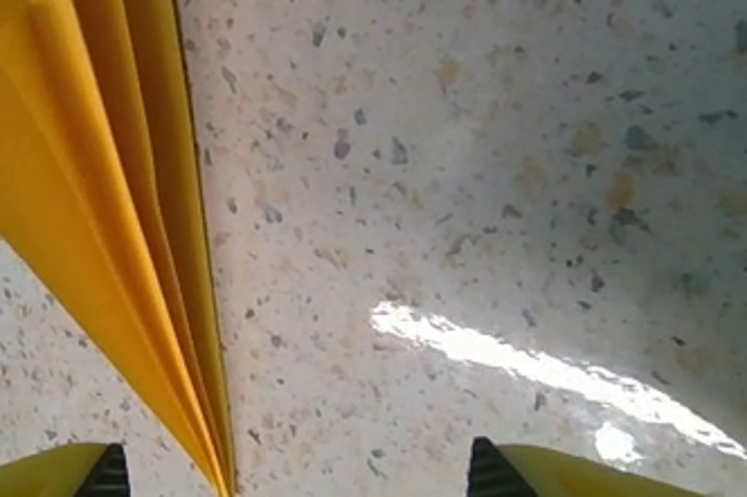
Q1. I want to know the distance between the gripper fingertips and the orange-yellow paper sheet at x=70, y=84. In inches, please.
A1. 3.0 inches

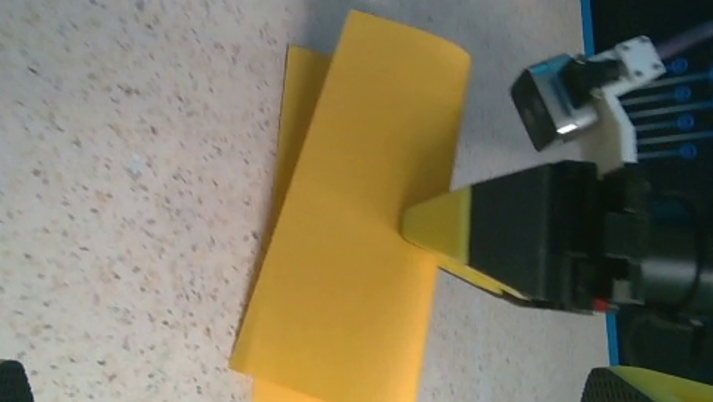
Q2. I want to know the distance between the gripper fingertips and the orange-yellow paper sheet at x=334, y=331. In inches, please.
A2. 7.4 inches

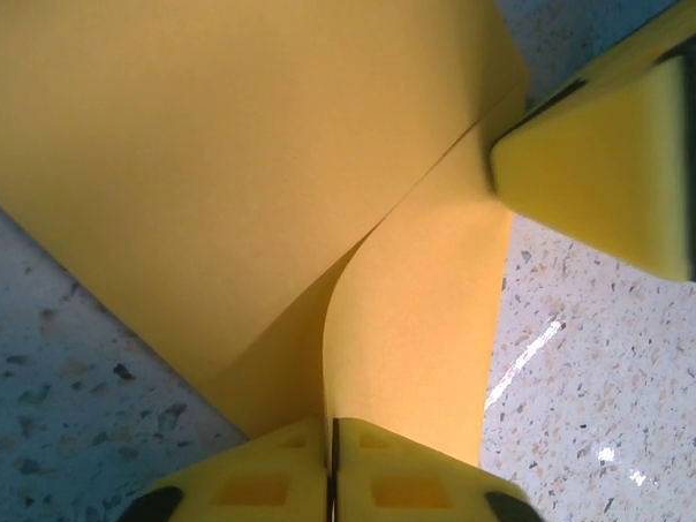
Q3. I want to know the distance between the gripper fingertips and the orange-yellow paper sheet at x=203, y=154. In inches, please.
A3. 2.4 inches

